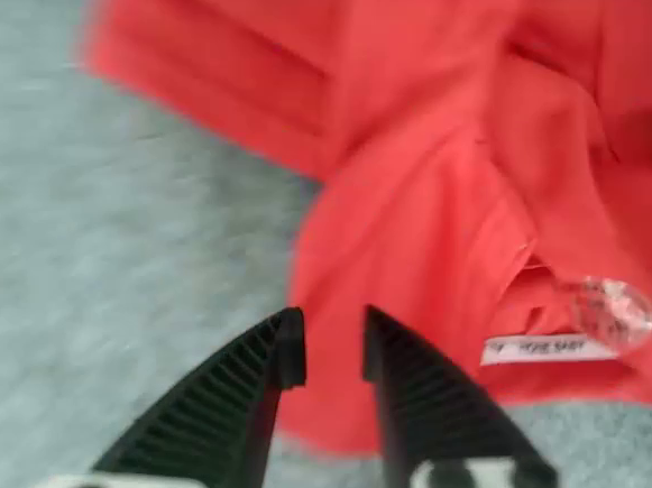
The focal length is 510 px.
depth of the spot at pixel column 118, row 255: 21.3 cm
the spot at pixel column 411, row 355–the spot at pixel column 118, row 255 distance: 14.6 cm
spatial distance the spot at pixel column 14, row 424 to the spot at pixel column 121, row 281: 10.0 cm
